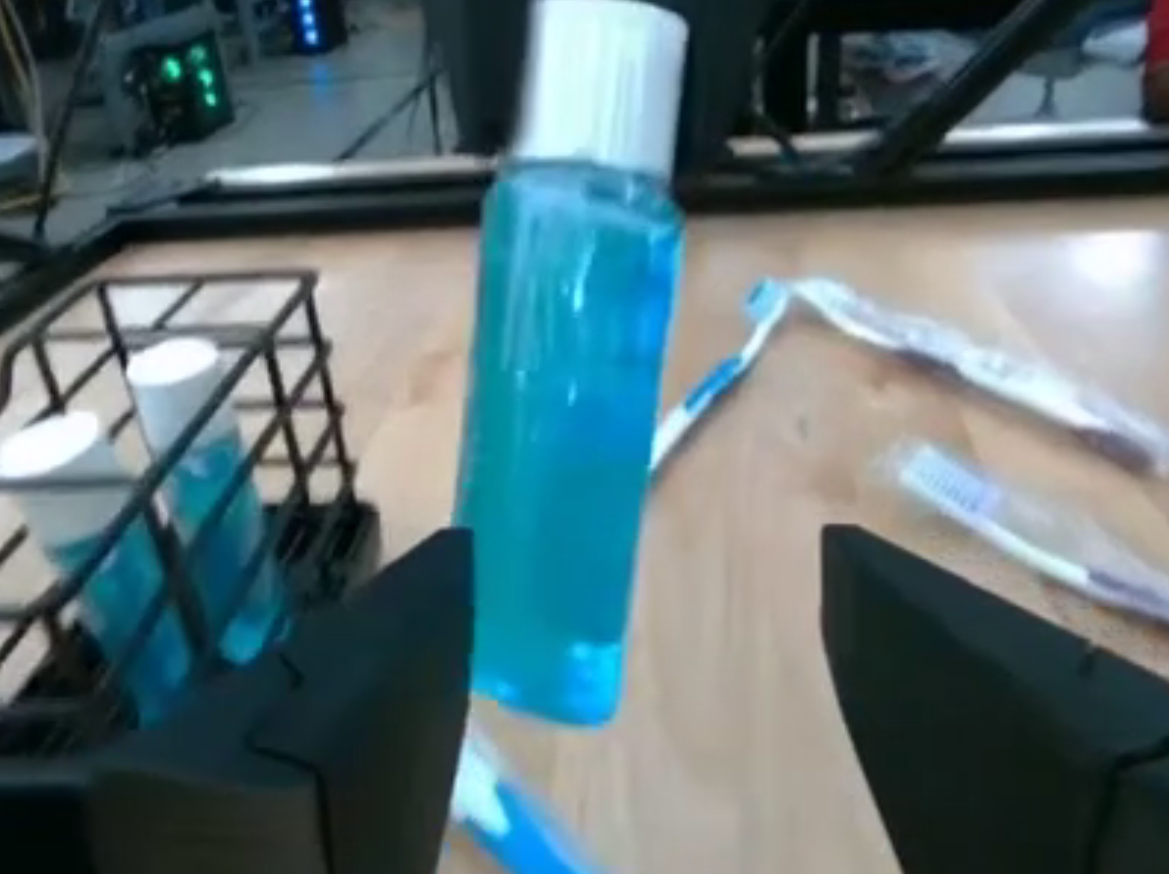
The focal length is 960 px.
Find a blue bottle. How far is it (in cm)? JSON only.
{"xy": [581, 222], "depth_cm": 11.6}
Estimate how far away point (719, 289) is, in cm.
50.1
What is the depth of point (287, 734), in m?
0.061
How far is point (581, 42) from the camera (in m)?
0.114
